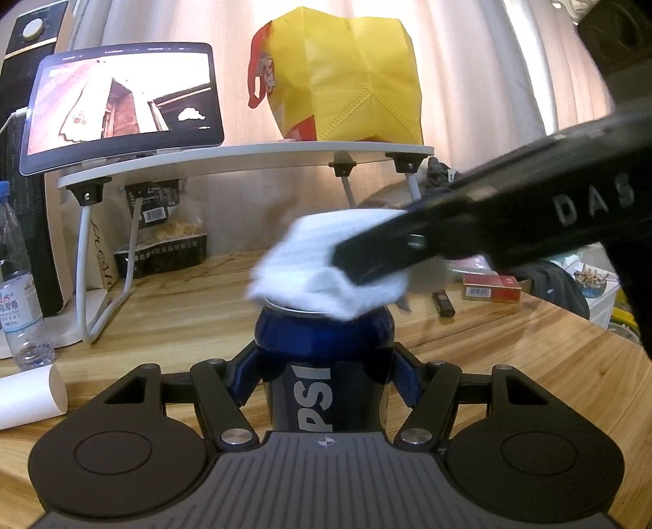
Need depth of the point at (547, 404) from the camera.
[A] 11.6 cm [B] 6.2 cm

B

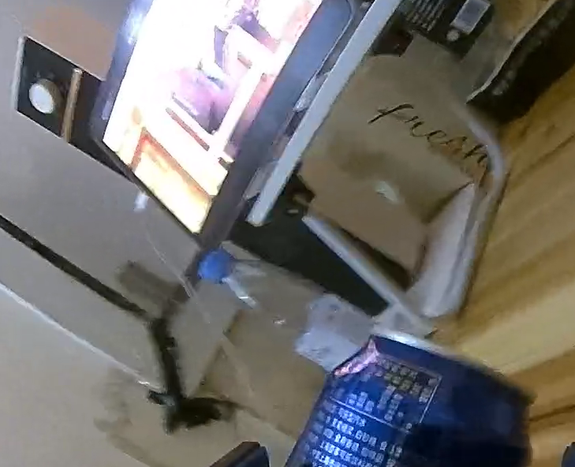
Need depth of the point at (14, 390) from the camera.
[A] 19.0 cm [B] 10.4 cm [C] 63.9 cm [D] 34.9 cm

C

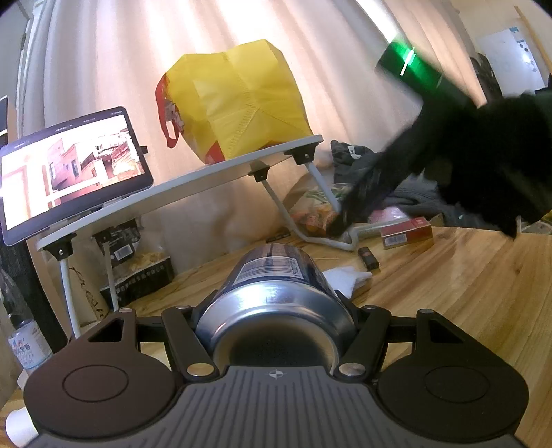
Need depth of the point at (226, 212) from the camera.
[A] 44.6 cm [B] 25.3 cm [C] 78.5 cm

C

